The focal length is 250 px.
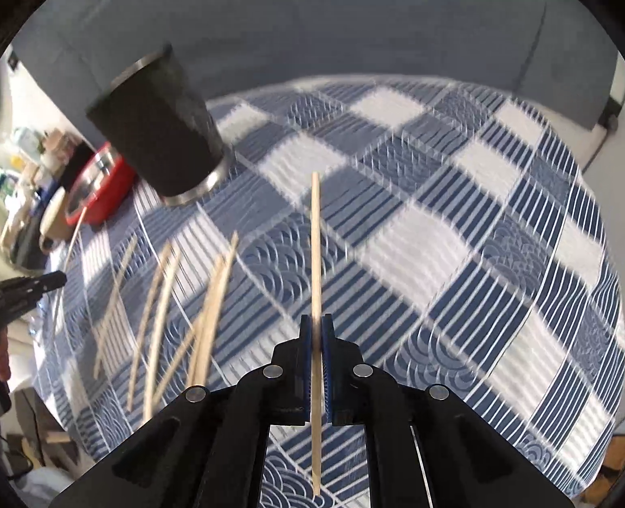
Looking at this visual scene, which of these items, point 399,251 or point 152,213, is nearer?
point 399,251

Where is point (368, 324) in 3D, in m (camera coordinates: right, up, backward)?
(0.041, -0.051, -0.174)

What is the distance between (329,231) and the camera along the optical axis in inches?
8.35

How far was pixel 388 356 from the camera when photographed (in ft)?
0.529

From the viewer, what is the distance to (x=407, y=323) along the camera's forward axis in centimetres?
16.8

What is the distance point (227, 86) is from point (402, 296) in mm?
405

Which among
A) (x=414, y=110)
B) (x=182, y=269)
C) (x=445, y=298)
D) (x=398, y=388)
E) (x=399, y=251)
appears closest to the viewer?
(x=398, y=388)

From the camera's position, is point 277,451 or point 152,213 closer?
point 277,451

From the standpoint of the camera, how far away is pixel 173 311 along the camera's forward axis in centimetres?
20.8

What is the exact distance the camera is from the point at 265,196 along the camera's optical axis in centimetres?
24.1

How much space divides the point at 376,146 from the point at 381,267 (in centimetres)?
13.9

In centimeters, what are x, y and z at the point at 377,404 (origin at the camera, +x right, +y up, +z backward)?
(1.9, -4.3, -6.0)

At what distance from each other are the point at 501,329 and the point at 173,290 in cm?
29.9

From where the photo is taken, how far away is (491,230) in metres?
0.184

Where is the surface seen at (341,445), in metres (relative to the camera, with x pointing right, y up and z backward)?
(0.022, -0.137, -0.139)

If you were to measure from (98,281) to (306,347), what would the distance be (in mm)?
335

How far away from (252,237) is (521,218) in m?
0.269

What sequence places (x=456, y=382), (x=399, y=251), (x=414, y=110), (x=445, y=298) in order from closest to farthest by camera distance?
(x=456, y=382)
(x=445, y=298)
(x=399, y=251)
(x=414, y=110)

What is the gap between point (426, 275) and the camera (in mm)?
181

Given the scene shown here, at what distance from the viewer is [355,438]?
0.457ft

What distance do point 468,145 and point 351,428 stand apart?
30.6cm

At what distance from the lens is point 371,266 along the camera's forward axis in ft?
0.632

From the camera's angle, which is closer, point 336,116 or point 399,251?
point 399,251
